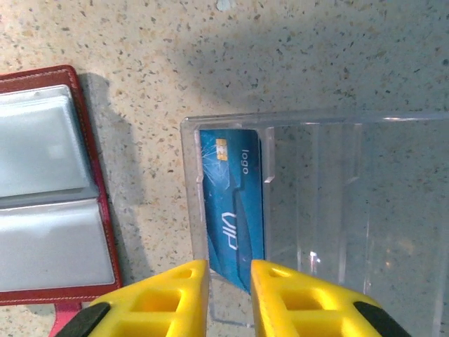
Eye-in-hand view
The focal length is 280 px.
1. For the card holder seen at (42, 190), what's the left/right correction for the gripper? Give it in meters. Tell me briefly.
0.12 meters to the left, approximately.
2. what's the forward distance to the card holder seen at (42, 190) from the fingertips along the tool axis
Give it in meters. Tell me briefly.
0.08 meters in the pointing direction.
3. Gripper pointing at the blue card seen at (231, 211) with under 0.02 meters of offset from its axis? True or false?
true
4. What is the forward (approach-axis) distance from the jaw tips to the blue card seen at (231, 211)? Give it in meters. Tell me briefly.
I'd say 0.05 meters.
